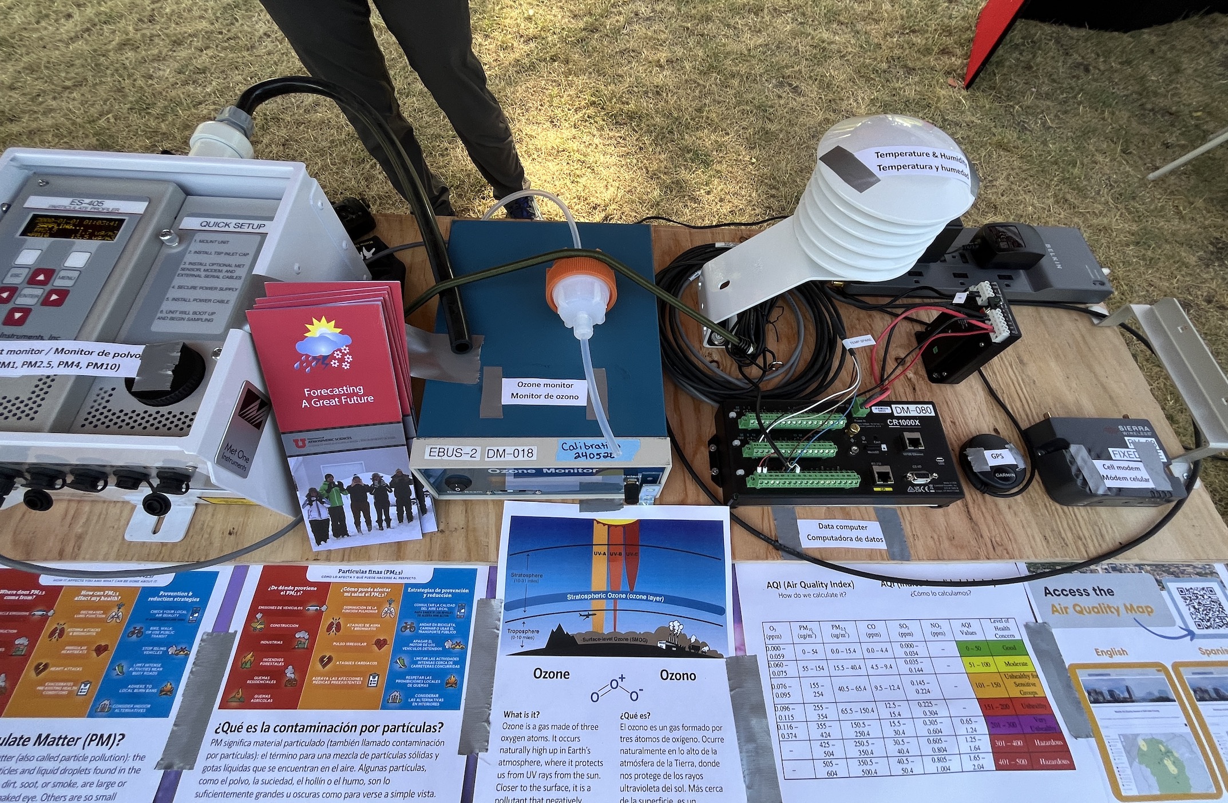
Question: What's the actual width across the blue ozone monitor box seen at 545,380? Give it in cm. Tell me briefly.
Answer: roughly 22.0 centimeters

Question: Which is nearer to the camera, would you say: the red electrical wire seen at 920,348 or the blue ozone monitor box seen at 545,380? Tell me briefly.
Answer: The blue ozone monitor box.

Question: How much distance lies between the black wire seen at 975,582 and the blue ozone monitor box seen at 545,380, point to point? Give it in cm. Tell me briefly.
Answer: Straight line: 48.5 centimeters.

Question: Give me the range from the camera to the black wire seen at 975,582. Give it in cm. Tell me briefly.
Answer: 71.4 centimeters, roughly.

